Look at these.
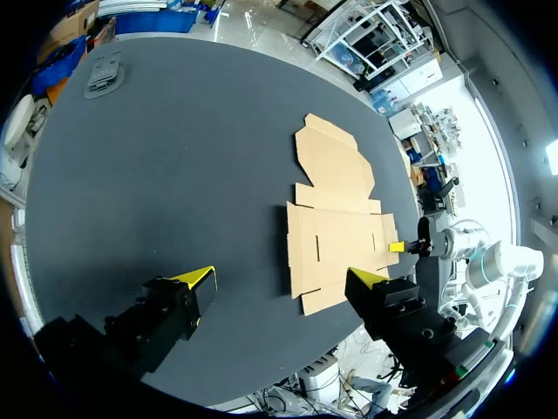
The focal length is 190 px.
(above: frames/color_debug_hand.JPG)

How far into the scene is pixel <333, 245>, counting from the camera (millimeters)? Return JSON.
{"result_mm": 318}

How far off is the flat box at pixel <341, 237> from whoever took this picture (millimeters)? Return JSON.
{"result_mm": 333}

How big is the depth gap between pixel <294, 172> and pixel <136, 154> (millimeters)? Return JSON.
{"result_mm": 133}

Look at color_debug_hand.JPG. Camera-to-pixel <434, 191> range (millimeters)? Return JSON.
{"result_mm": 2988}

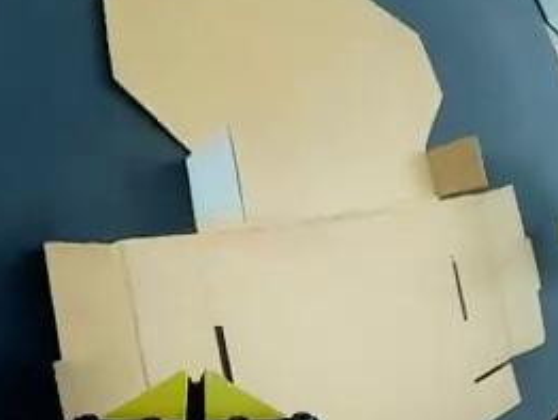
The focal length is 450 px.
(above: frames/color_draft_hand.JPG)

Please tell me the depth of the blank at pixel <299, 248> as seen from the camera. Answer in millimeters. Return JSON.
{"result_mm": 239}

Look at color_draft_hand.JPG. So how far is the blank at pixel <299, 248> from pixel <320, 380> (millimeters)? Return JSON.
{"result_mm": 72}

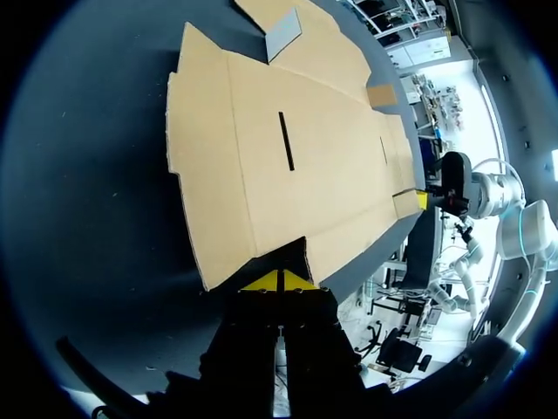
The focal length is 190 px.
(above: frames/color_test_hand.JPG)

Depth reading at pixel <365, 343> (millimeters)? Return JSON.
{"result_mm": 1990}

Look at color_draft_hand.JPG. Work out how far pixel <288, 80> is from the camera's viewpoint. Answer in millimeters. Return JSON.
{"result_mm": 267}

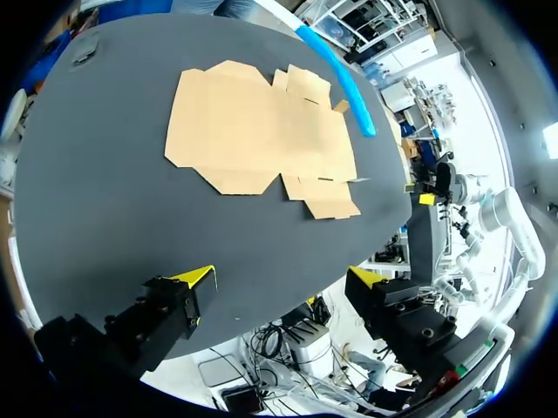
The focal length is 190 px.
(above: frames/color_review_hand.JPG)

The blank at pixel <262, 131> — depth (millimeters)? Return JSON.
{"result_mm": 286}

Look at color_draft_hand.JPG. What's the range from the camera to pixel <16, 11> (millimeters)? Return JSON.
{"result_mm": 188}

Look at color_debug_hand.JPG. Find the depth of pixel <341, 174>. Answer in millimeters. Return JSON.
{"result_mm": 379}

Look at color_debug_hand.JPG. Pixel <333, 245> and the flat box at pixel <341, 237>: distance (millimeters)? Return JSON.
{"result_mm": 28}

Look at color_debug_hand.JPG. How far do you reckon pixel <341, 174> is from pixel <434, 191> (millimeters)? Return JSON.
{"result_mm": 4162}

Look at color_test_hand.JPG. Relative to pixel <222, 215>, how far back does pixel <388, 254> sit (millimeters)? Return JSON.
{"result_mm": 161}

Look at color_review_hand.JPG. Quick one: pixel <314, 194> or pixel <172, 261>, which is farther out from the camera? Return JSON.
{"result": "pixel <314, 194>"}

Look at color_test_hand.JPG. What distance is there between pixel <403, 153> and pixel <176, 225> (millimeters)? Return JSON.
{"result_mm": 334}

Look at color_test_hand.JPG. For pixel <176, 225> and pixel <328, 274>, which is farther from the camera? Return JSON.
{"result": "pixel <328, 274>"}

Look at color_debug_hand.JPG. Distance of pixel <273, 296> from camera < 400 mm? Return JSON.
{"result": true}

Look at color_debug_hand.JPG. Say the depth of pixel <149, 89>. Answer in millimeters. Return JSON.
{"result_mm": 193}

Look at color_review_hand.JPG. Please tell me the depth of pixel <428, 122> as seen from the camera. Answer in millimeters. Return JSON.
{"result_mm": 2740}

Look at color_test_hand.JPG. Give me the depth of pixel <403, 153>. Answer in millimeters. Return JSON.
{"result_mm": 258}

